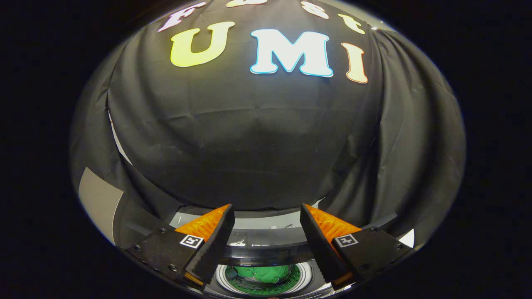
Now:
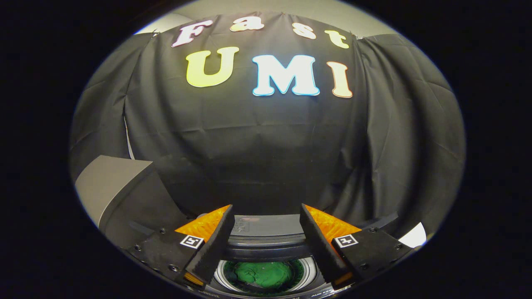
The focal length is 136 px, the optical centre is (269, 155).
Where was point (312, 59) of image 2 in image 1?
[326, 37]
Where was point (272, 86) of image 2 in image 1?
[275, 63]
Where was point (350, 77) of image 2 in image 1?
[366, 62]
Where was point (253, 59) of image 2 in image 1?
[252, 33]
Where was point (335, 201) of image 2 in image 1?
[334, 189]
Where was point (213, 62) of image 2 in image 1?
[202, 39]
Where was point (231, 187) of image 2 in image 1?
[226, 177]
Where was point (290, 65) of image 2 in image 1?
[298, 41]
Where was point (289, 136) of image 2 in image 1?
[292, 122]
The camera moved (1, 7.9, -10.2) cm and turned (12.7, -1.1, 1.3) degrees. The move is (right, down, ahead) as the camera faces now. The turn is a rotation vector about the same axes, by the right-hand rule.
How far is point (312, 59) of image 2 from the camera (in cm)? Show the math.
In image 1: (326, 37)
Lens distortion: too large to triangulate
Estimated depth ≈ 56.7 cm
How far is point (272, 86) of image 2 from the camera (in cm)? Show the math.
In image 1: (275, 63)
Lens distortion: too large to triangulate
Estimated depth ≈ 62.7 cm
